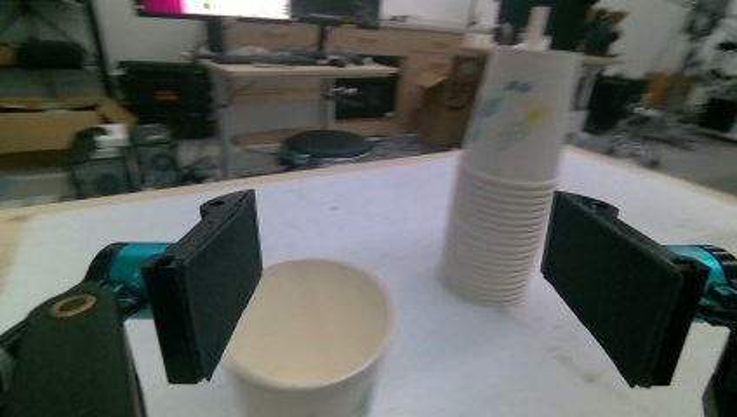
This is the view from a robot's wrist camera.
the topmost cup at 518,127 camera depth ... 9.1 in
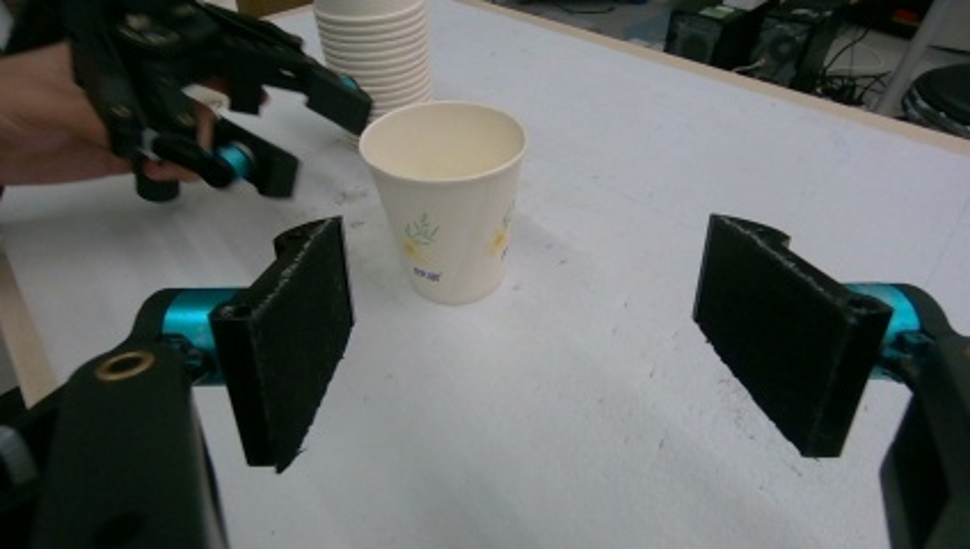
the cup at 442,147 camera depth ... 9.9 in
